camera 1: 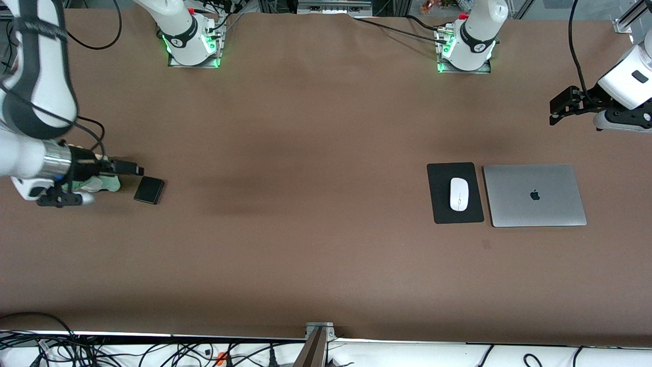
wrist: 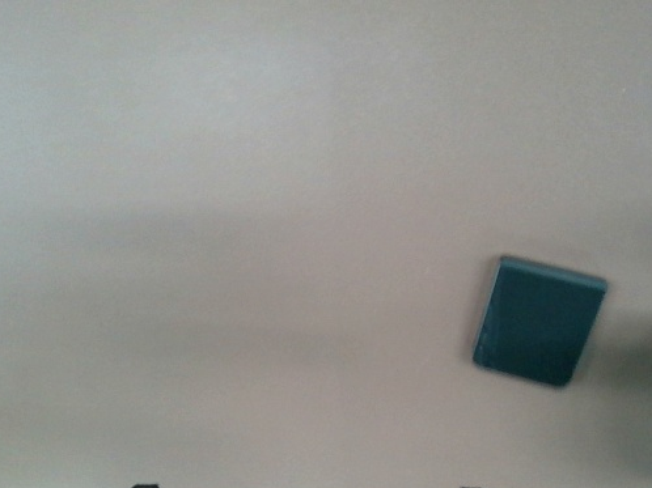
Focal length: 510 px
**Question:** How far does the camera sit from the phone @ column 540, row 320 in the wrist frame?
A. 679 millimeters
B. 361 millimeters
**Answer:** B.

